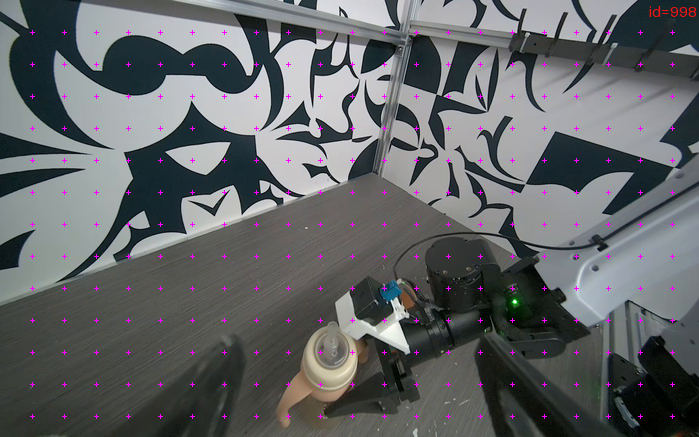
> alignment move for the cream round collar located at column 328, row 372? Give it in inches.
Left by 1.1 inches; down by 6.2 inches
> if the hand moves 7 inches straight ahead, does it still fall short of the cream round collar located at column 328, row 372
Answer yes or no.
No
